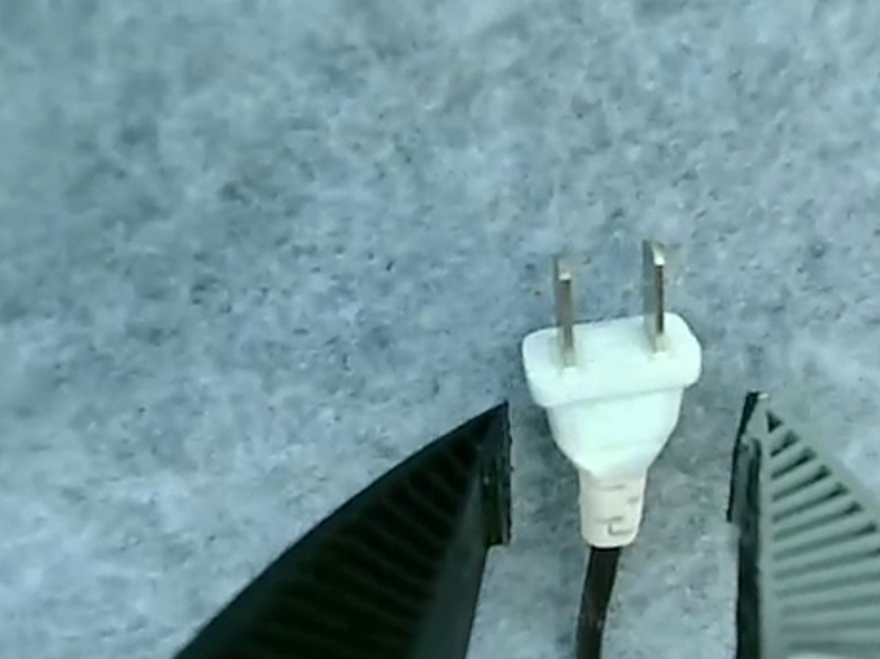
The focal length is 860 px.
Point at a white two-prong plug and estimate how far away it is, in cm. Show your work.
Pixel: (610, 380)
Opposite edges: (548, 419), (701, 362)
Span in pixels = sqrt((701 - 548)^2 + (419 - 362)^2) = 163 px
Real span ≈ 2.2 cm
Depth = focal length * real span / span in pixels = 860 * 2.2 / 163 = 11.6 cm
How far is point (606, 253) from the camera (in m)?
0.12
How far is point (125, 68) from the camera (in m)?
0.09
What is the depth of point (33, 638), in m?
0.15
